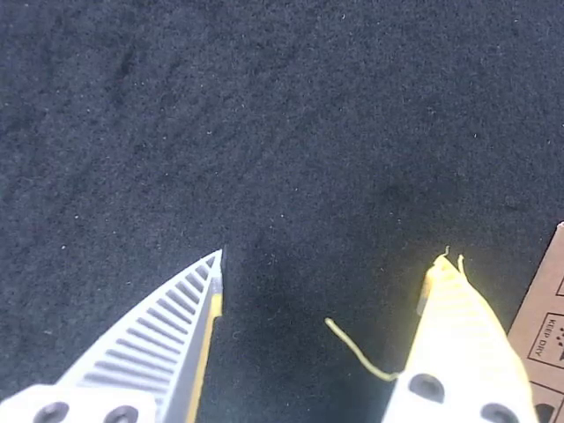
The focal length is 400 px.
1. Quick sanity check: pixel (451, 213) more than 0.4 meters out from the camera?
No
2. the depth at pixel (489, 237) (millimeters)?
185 millimeters
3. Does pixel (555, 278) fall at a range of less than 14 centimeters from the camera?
No
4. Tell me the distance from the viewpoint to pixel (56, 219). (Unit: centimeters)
14.9 centimeters
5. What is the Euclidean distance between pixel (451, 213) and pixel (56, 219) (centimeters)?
16.4 centimeters
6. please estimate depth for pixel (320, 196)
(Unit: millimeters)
171 millimeters
